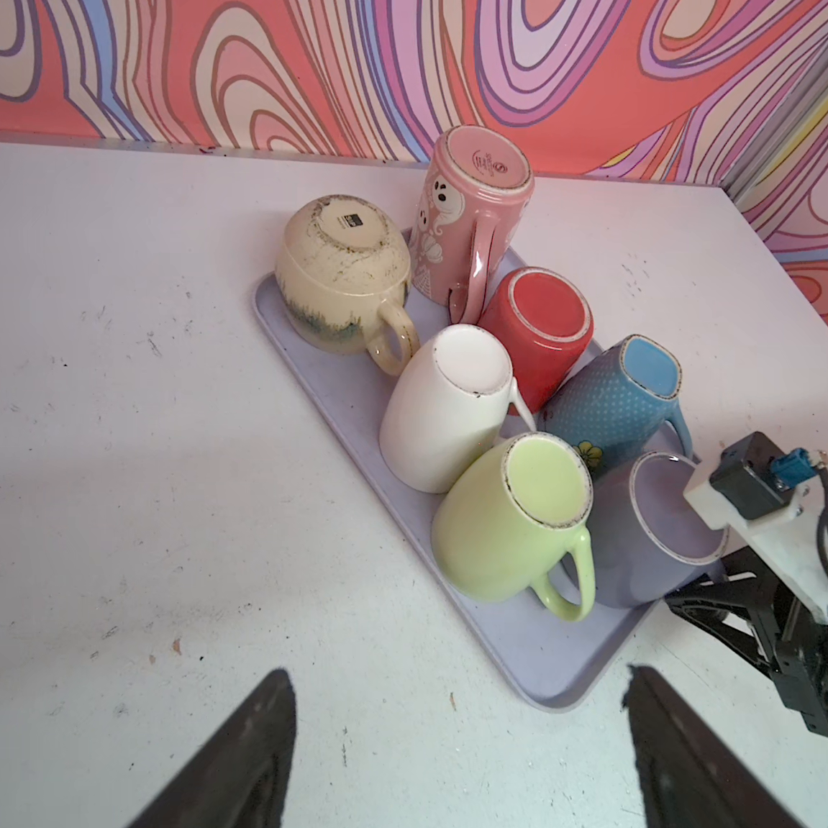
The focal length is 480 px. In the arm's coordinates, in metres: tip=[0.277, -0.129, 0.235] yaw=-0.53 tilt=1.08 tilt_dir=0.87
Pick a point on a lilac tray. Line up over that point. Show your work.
Lilac tray: at (551, 657)
Where the gripper would land: (333, 747)
Gap right in the image ≈ 0.139 m
Gap up in the image ≈ 0.049 m
Image right, in the arm's axes = (cos(yaw), sin(yaw)) = (cos(-0.53), sin(-0.53)) = (0.863, -0.506)
Image up, in the arm's axes = (-sin(yaw), cos(yaw)) = (0.506, 0.863)
Move = gap right × image right + gap up × image up = 0.139 × (0.863, -0.506) + 0.049 × (0.506, 0.863) = (0.145, -0.028) m
Goal = tip + move = (0.277, -0.129) + (0.145, -0.028) = (0.422, -0.157) m
Distance to move = √(0.145² + (-0.028)²) = 0.148 m
Lined up before the move (within 0.02 m)? 0.148 ≥ 0.02, so no
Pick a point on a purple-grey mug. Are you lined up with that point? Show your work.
Purple-grey mug: at (656, 547)
Where the gripper would land: (333, 747)
Gap right in the image ≈ 0.171 m
Gap up in the image ≈ 0.096 m
Image right, in the arm's axes = (cos(yaw), sin(yaw)) = (cos(-0.53), sin(-0.53)) = (0.863, -0.506)
Image up, in the arm's axes = (-sin(yaw), cos(yaw)) = (0.506, 0.863)
Move = gap right × image right + gap up × image up = 0.171 × (0.863, -0.506) + 0.096 × (0.506, 0.863) = (0.196, -0.004) m
Goal = tip + move = (0.277, -0.129) + (0.196, -0.004) = (0.473, -0.133) m
Distance to move = √(0.196² + (-0.004)²) = 0.196 m
Lined up (within 0.02 m)? 0.196 ≥ 0.02, so no
